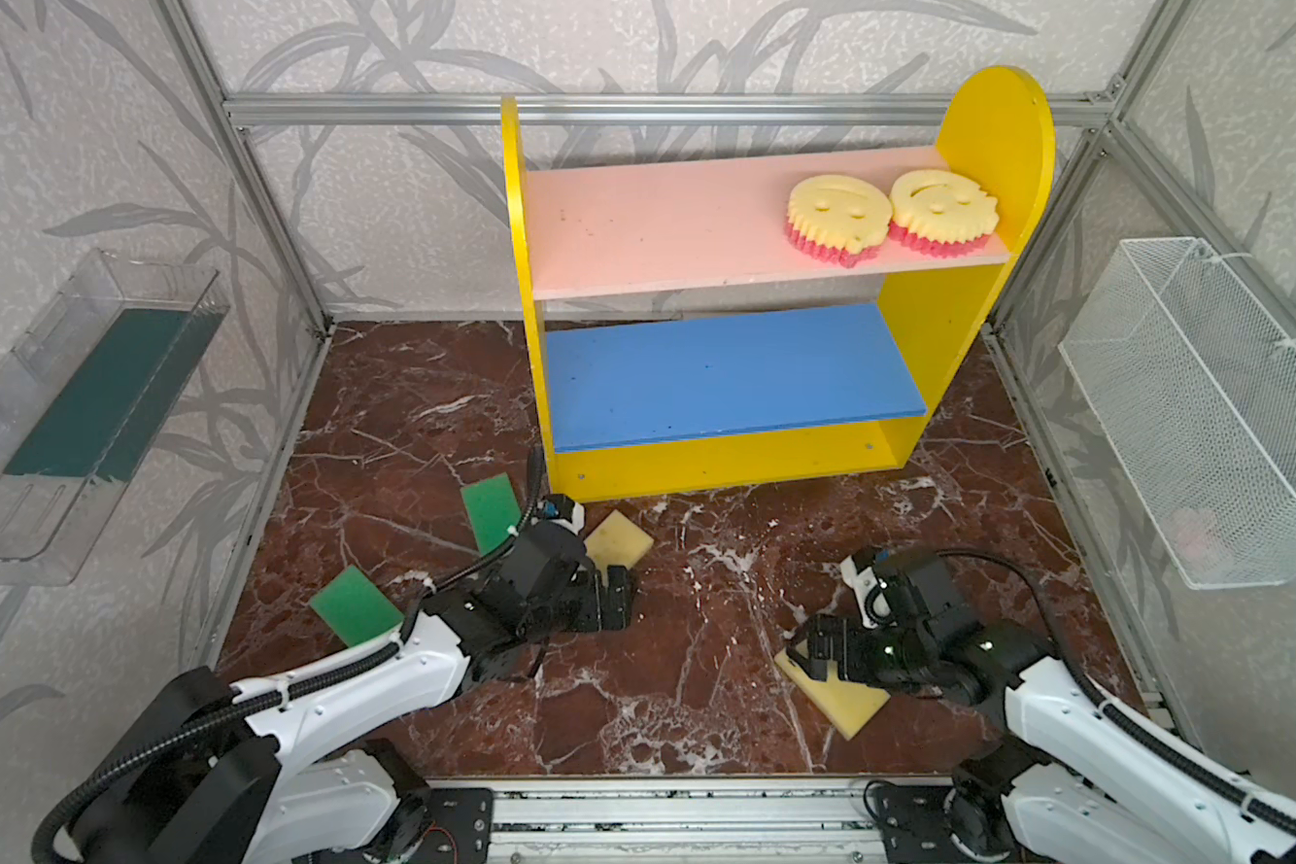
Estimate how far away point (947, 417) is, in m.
1.109
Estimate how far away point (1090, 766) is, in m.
0.531
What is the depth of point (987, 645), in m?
0.616
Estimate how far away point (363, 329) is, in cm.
122.7
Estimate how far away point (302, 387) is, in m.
1.203
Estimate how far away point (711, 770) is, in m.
0.793
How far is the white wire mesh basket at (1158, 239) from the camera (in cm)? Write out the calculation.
Actual size ≈ 9.6 cm
Edges: (1116, 242), (1199, 236)
Apparent size = √((1199 - 1116)² + (242 - 236)²) = 83 px
Focal length ≈ 720 px
Distance from the camera = focal length × actual size / apparent size = 720 × 9.6 / 83 = 83.3 cm
